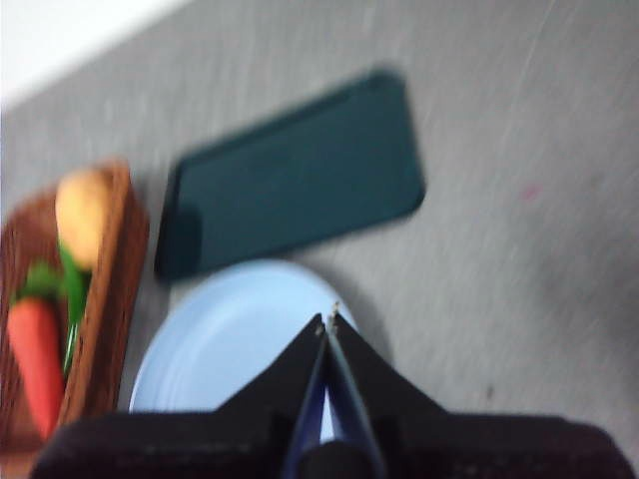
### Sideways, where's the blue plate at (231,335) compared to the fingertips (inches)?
Approximately 3.1 inches left.

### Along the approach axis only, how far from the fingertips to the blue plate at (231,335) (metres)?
About 0.210 metres.

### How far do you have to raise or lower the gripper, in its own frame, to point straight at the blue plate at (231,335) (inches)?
The gripper should go 5.3 inches down.

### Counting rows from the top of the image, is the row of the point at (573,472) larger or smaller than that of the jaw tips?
The row number is larger for the point at (573,472).

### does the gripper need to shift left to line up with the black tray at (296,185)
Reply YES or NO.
YES.

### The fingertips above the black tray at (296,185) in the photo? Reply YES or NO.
NO.

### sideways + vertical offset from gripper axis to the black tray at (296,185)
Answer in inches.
You'd move 1.1 inches left and 1.1 inches down.

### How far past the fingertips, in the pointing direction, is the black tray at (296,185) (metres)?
It's 0.280 metres.

